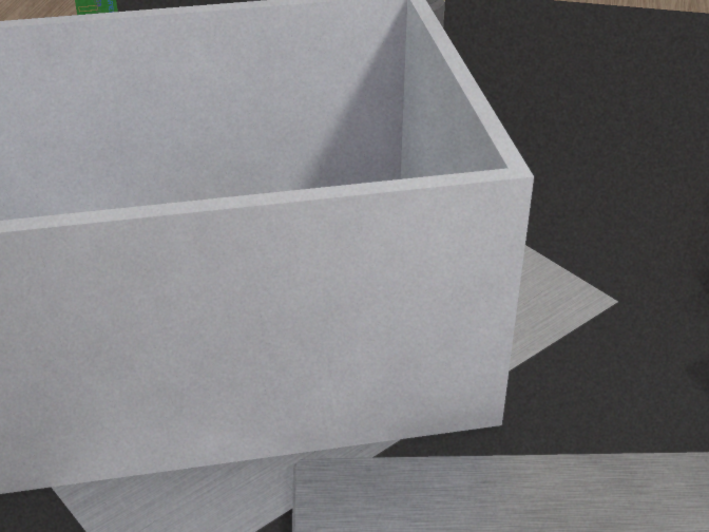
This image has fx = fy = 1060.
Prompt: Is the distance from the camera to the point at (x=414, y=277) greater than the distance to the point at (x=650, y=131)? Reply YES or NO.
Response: NO.

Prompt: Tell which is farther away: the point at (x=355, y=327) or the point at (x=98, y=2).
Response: point at (x=98, y=2)

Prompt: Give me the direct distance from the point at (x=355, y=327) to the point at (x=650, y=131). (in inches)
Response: 22.5

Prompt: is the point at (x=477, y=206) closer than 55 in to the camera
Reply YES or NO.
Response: YES.

